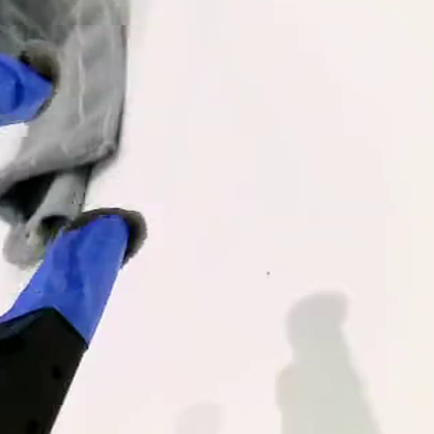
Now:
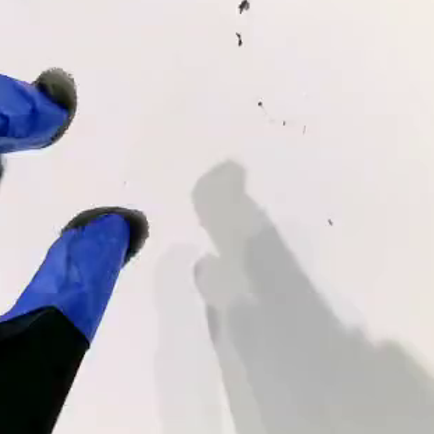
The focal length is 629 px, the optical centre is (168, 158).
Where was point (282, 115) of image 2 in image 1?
out of view
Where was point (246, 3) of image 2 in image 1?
out of view
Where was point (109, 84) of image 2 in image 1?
[275, 166]
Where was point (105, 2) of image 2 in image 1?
[291, 76]
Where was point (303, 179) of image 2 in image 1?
out of view
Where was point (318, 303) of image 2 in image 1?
out of view
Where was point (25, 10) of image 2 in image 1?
[197, 52]
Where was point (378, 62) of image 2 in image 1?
out of view
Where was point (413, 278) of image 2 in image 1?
out of view
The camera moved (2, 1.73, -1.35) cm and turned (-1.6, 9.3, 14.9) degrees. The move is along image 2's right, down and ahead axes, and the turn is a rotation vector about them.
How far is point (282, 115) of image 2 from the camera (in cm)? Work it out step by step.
In image 1: out of view, so can't triangulate
Estimated depth ~ 13.9 cm
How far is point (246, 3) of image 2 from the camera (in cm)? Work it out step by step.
In image 1: out of view, so can't triangulate
Estimated depth ~ 15.5 cm
